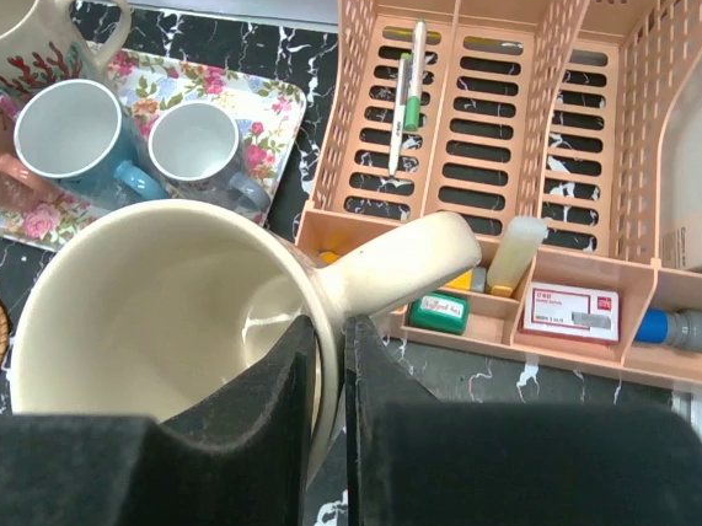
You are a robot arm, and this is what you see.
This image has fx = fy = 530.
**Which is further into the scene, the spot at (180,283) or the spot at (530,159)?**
The spot at (530,159).

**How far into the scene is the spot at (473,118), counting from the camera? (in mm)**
491 millimeters.

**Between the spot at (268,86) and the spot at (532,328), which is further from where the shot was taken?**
The spot at (268,86).

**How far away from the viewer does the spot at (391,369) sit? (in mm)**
100 millimeters.

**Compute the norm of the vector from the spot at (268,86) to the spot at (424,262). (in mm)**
409 millimeters.

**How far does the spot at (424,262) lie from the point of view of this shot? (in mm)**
148 millimeters.

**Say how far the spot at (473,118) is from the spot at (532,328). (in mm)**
209 millimeters.

